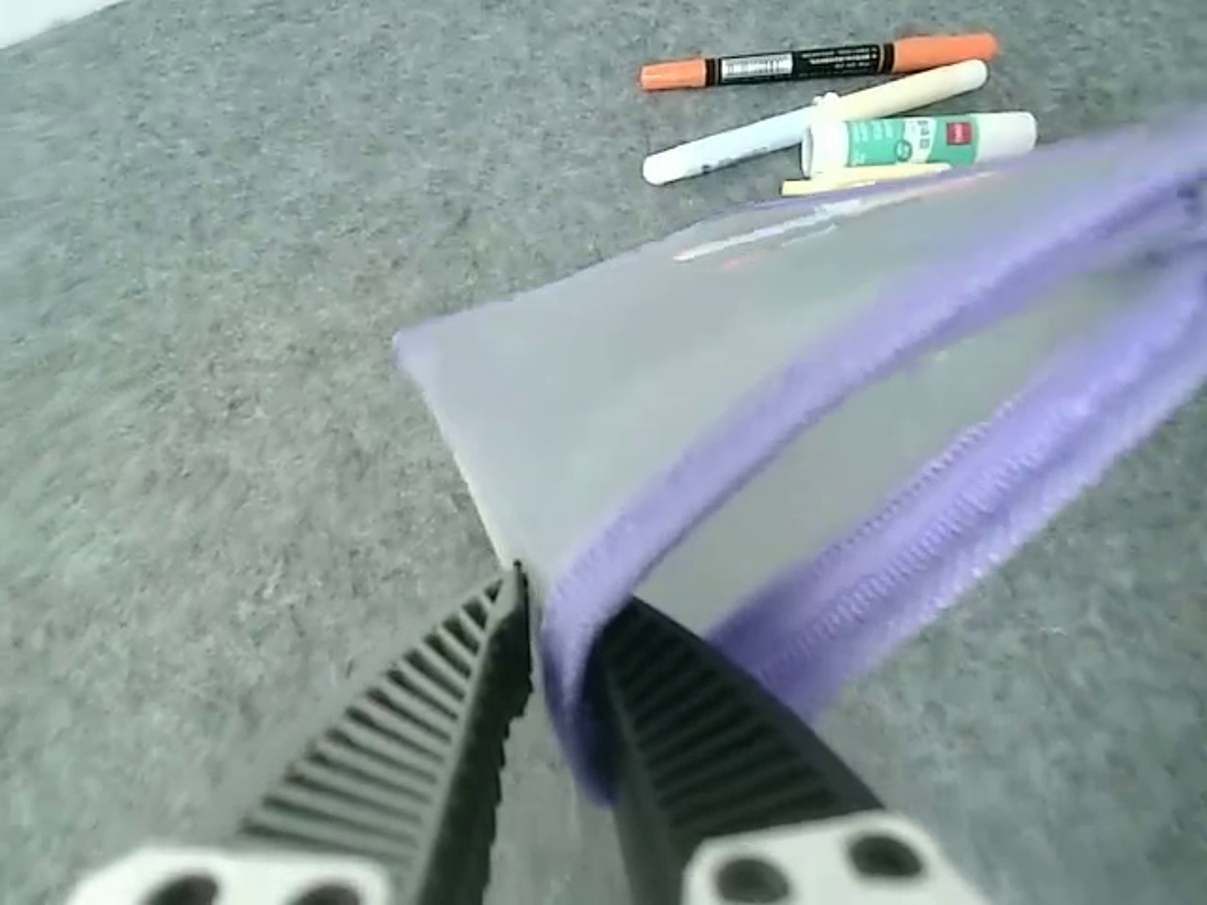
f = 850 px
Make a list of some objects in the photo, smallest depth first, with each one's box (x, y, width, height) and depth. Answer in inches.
- yellow stick: [781, 164, 170, 32]; 12.6 in
- glue stick: [802, 111, 235, 66]; 12.8 in
- white marker pen: [643, 60, 345, 125]; 13.0 in
- orange black marker: [641, 32, 357, 58]; 13.5 in

